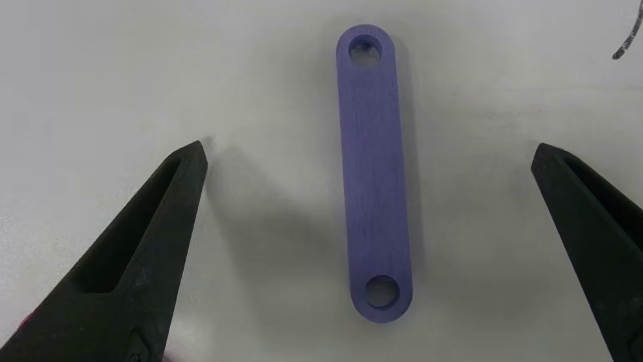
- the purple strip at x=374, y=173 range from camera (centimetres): 12.4
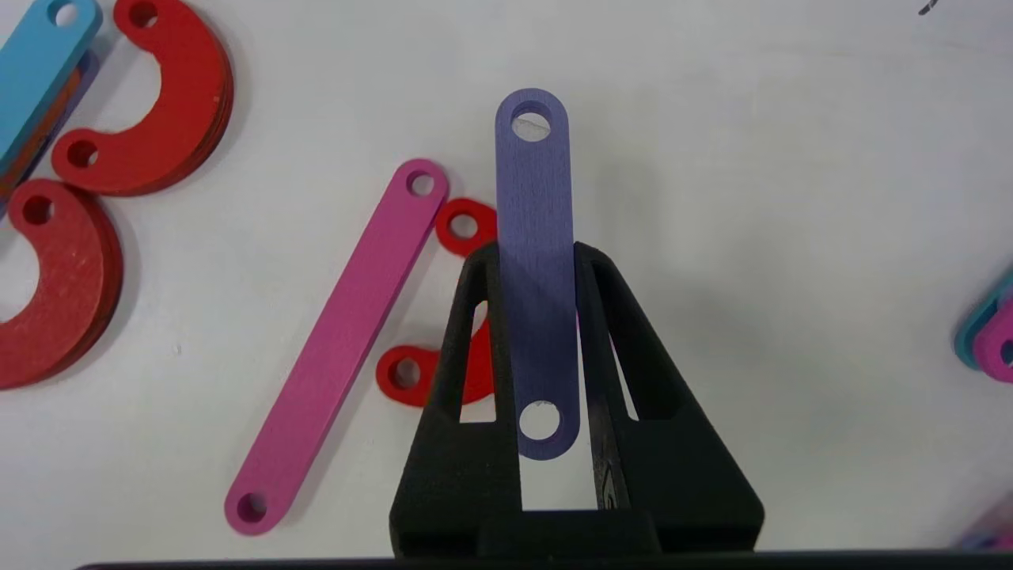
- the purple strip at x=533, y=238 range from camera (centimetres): 12.0
